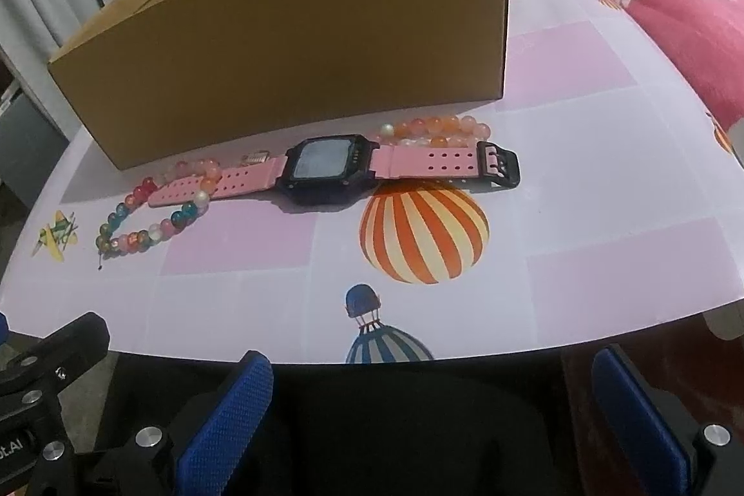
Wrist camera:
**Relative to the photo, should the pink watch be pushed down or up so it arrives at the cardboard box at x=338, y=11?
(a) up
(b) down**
(a)

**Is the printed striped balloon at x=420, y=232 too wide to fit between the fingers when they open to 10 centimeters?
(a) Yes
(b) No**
(b)

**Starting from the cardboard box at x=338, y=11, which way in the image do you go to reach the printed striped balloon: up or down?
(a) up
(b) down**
(b)

